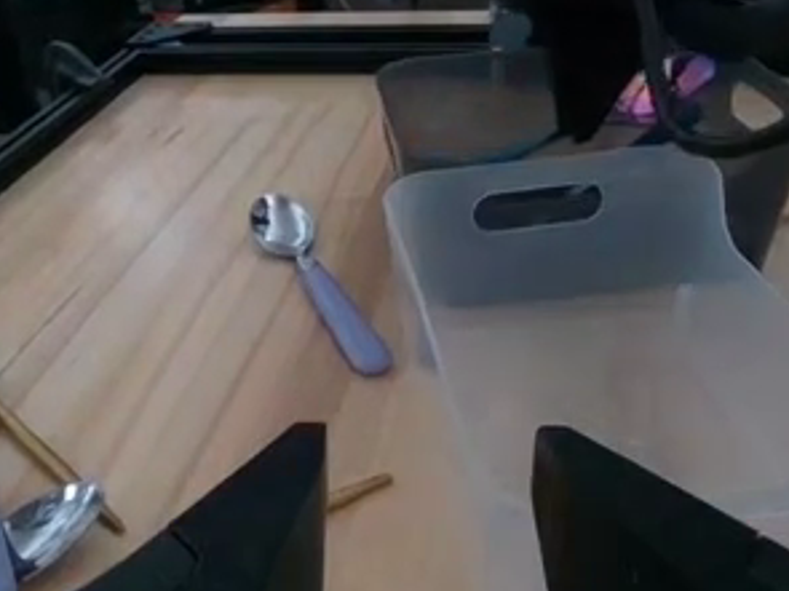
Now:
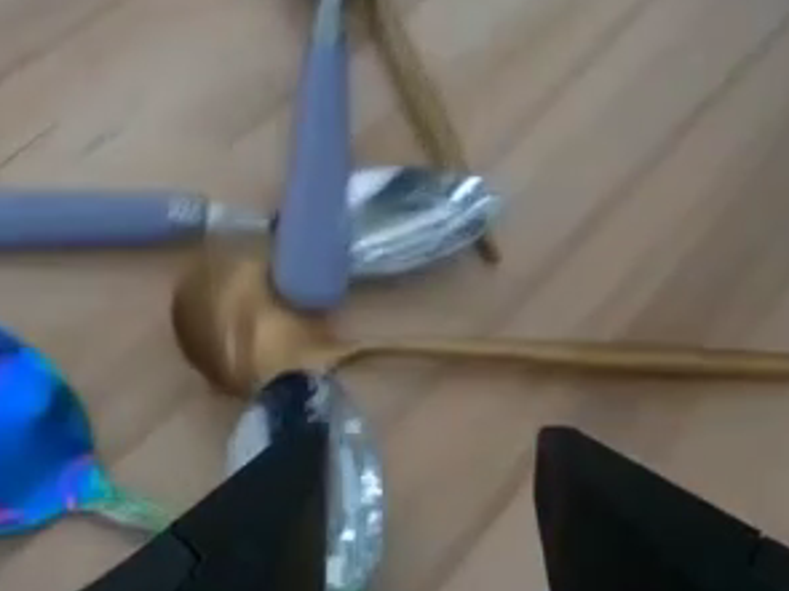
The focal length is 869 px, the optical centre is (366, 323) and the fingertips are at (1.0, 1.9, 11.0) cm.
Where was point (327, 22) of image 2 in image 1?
out of view
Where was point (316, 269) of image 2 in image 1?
out of view
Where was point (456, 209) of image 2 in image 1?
[77, 505]
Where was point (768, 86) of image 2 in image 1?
[278, 345]
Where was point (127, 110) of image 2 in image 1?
out of view
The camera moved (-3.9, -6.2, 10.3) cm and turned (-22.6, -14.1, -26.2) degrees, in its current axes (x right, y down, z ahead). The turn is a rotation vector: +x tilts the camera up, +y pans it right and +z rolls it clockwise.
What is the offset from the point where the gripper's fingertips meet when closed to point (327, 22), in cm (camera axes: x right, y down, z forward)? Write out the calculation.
In image 1: out of view, so can't triangulate
Estimated depth ≈ 25.4 cm
Right of the camera = (x − centre x) × depth / focal length = (327 − 366) × 25.4 / 869 = -1.1 cm
Down from the camera = (y − centre y) × depth / focal length = (22 − 323) × 25.4 / 869 = -8.8 cm
From the fingertips = (right, down, depth) − fingertips = (-1.1, -8.8, 25.4) − (1.0, 1.9, 11.0) = (-2.1, -10.7, 14.4) cm
Would the fingertips close on that exact spot? no
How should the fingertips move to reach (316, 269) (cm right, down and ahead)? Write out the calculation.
In image 1: out of view, so can't triangulate
Estimated depth ≈ 20.4 cm
Right of the camera = (x − centre x) × depth / focal length = (316 − 366) × 20.4 / 869 = -1.2 cm
Down from the camera = (y − centre y) × depth / focal length = (269 − 323) × 20.4 / 869 = -1.3 cm
From the fingertips = (right, down, depth) − fingertips = (-1.2, -1.3, 20.4) − (1.0, 1.9, 11.0) = (-2.2, -3.2, 9.4) cm
Would the fingertips close on that exact spot? no
